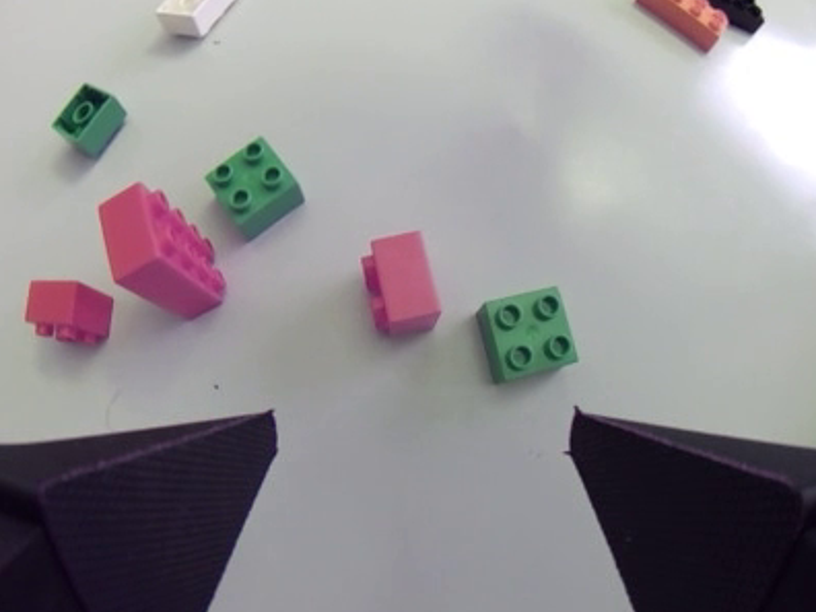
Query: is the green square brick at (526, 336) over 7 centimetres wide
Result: No
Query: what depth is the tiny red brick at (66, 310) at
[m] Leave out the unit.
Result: 0.15
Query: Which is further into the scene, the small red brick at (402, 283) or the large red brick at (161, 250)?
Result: small red brick
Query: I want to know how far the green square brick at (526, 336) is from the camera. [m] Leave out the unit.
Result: 0.17
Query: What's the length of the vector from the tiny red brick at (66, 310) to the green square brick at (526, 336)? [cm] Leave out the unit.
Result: 19
